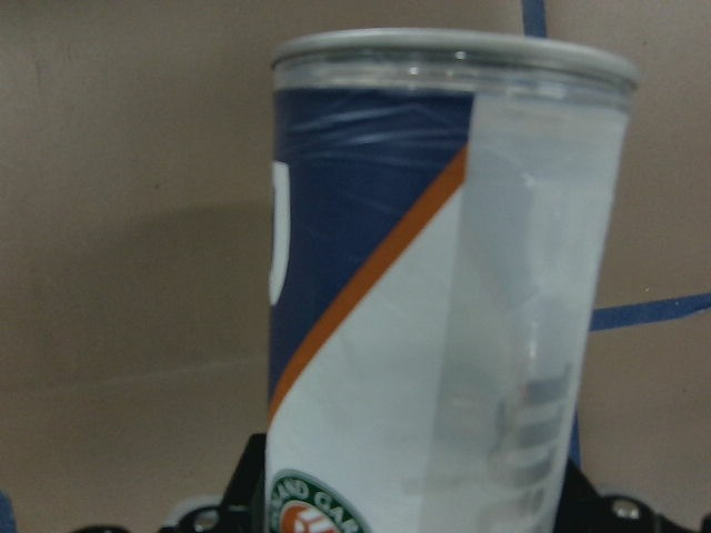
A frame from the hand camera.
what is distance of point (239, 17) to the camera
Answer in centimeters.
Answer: About 19.8cm.
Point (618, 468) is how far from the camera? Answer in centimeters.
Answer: About 24.4cm.
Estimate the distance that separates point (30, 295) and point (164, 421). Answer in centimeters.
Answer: About 7.0cm.
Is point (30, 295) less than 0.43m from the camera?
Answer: Yes.
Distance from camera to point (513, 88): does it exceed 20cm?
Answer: No.
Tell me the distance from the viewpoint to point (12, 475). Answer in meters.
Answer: About 0.198m.
